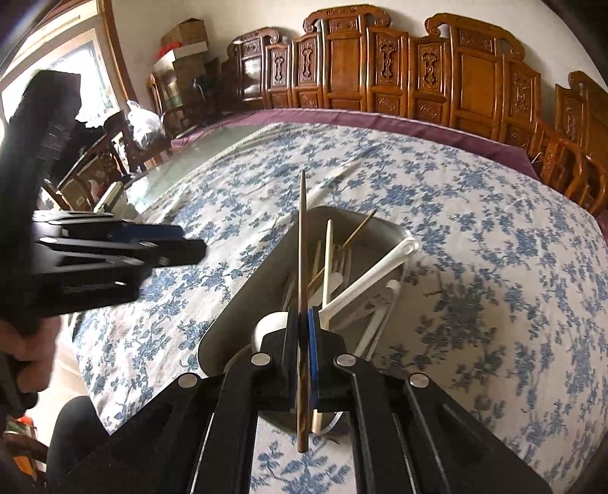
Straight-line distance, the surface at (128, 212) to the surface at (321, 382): 63.2 cm.
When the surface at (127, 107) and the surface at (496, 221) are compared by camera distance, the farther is the surface at (127, 107).
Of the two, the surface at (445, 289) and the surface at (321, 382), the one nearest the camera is the surface at (321, 382).
